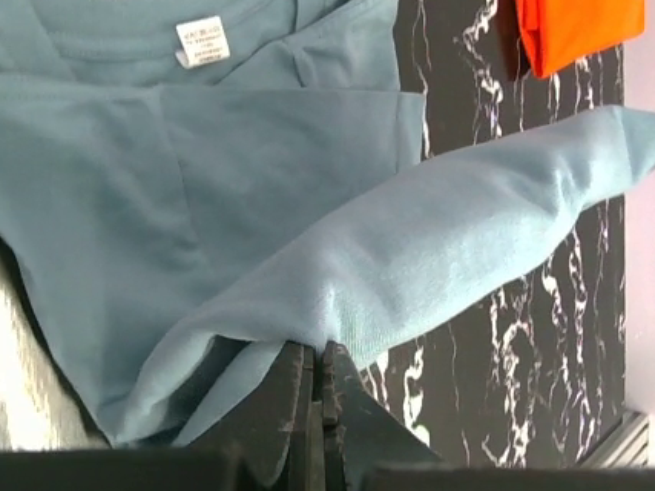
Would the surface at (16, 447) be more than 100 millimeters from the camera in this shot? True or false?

true

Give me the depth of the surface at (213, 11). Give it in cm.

In camera coordinates, the surface at (213, 11) has a depth of 31.6 centimeters.

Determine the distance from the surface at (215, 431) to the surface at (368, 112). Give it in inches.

distance from the surface at (215, 431) to the surface at (368, 112) is roughly 12.7 inches

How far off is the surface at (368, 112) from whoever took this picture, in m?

The surface at (368, 112) lies at roughly 0.386 meters from the camera.

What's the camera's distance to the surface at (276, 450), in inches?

The surface at (276, 450) lies at roughly 3.0 inches from the camera.

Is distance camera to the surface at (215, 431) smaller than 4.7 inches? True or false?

true

